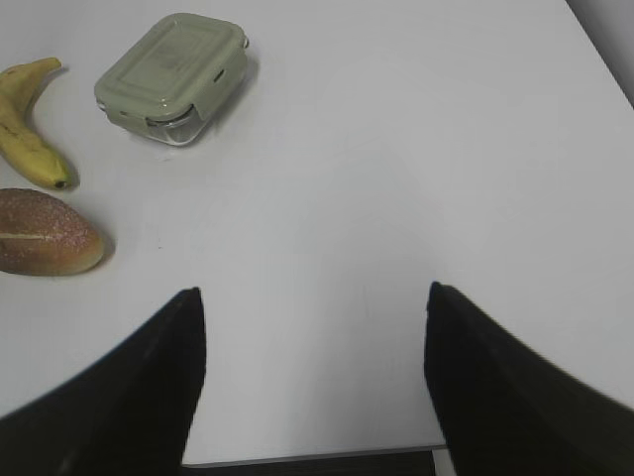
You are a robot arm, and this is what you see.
1. my fingertips and the banana: how far apart? Answer in centimeters. Leave out the unit.
41.9
2. Does the bread lie on the left-hand or right-hand side of the gripper?
left
3. find the forward offset of the bread from the fingertips along the tool axis
Answer in centimeters. Leave out the unit.
22.4
